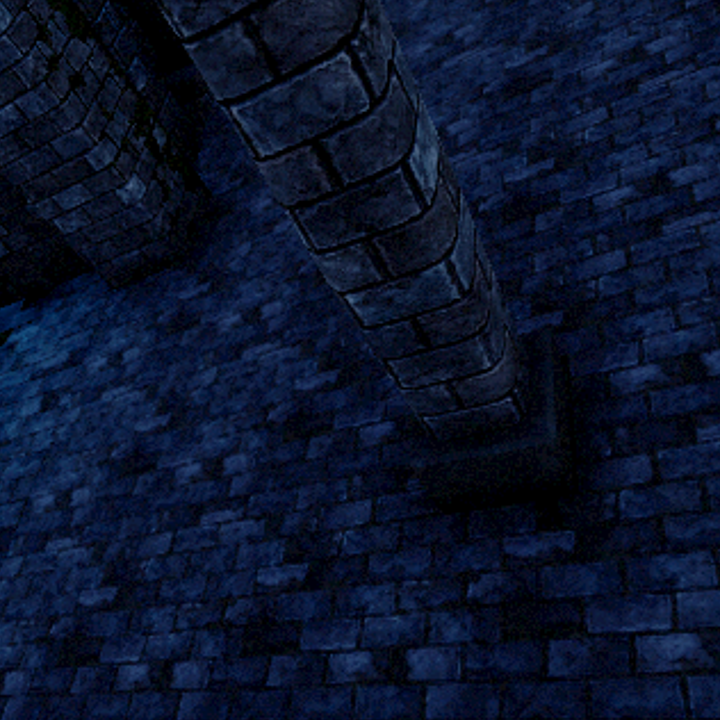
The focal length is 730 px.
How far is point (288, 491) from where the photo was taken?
4553 millimetres

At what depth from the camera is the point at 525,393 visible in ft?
11.3

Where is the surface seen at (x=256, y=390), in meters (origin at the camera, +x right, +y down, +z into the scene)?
(-0.77, 0.26, 5.38)

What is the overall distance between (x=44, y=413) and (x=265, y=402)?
8.66 feet

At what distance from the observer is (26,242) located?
7846 millimetres

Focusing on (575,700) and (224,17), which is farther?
(575,700)

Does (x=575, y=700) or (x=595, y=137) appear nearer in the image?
(x=575, y=700)

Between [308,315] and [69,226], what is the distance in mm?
2801

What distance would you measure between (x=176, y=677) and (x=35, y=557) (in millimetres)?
1986

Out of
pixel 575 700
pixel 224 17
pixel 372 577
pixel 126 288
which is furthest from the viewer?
pixel 126 288

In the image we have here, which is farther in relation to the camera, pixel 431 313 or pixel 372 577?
pixel 372 577

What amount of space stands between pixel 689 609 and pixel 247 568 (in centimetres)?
243

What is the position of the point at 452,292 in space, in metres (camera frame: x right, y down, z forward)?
(0.34, -0.23, 2.91)

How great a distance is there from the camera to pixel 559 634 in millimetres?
3197

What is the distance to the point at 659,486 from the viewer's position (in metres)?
3.49

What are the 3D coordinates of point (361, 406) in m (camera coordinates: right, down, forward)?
(0.00, 0.34, 4.77)

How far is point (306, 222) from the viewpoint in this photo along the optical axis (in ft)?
8.96

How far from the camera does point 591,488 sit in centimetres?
364

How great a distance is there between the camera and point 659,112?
535cm

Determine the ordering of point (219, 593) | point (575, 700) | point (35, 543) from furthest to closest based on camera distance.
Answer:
point (35, 543), point (219, 593), point (575, 700)

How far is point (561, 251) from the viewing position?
16.0ft

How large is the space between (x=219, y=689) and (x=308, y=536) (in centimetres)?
101

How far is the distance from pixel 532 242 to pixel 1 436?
504 cm
